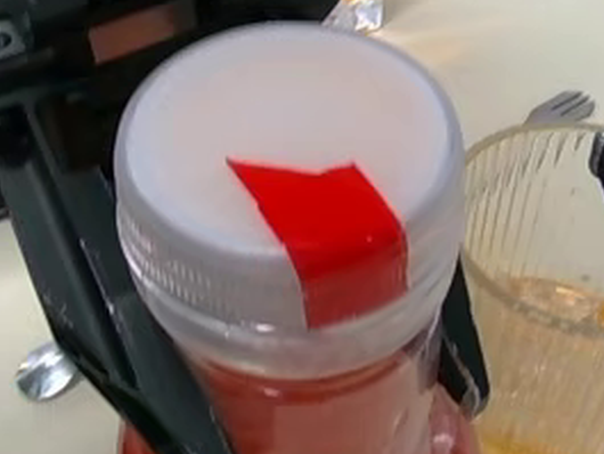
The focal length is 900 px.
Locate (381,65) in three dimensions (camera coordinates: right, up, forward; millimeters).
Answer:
(9, 18, 100)

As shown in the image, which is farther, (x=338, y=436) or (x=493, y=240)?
(x=493, y=240)

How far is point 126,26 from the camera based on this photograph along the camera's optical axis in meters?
0.14

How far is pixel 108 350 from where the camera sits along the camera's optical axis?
0.380 ft

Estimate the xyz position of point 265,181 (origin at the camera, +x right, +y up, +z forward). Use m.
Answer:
(-0.004, 0.005, 0.088)

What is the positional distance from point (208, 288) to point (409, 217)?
0.02 meters

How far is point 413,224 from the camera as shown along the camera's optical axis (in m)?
0.09

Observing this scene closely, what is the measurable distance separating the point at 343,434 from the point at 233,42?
0.05 metres

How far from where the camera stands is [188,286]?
87 mm

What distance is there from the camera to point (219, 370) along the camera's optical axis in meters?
0.10

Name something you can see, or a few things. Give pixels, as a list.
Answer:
- glass (566, 345)

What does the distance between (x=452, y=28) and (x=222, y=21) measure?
11.36 inches

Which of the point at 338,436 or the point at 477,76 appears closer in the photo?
the point at 338,436

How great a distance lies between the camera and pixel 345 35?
0.343ft

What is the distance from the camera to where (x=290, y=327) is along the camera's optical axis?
87 mm

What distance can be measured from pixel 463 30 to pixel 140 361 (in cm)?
33.5

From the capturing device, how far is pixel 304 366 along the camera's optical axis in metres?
0.09

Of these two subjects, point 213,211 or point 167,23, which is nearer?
point 213,211
